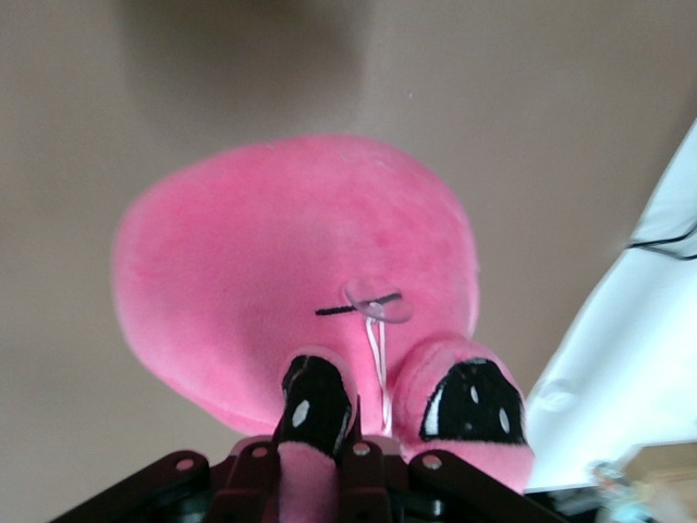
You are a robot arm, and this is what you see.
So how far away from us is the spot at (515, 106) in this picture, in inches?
17.8
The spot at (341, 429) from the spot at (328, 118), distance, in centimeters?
36.5
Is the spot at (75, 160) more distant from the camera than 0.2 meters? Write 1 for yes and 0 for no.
1
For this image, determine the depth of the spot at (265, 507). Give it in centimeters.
8.8
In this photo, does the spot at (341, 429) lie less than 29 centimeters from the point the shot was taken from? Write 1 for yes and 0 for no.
1
